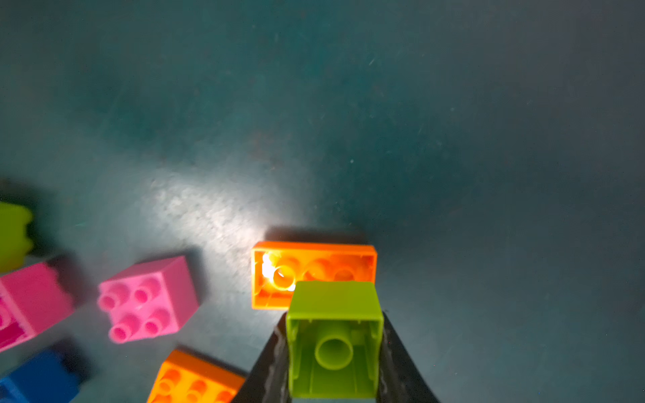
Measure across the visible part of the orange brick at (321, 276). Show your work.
Actual size ≈ 6.3 cm
Edges: (252, 274), (375, 278)
Apparent size = √((375 − 252)² + (278 − 274)²) = 123 px
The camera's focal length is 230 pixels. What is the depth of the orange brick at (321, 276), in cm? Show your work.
Distance from the camera = focal length × actual size ÷ apparent size = 230 × 6.3 ÷ 123 = 11.8 cm
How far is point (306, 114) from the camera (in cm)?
12.2
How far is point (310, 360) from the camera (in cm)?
8.4
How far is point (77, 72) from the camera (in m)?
0.117
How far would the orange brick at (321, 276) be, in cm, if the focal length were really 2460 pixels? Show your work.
Distance from the camera = focal length × actual size ÷ apparent size = 2460 × 6.3 ÷ 123 = 126.0 cm
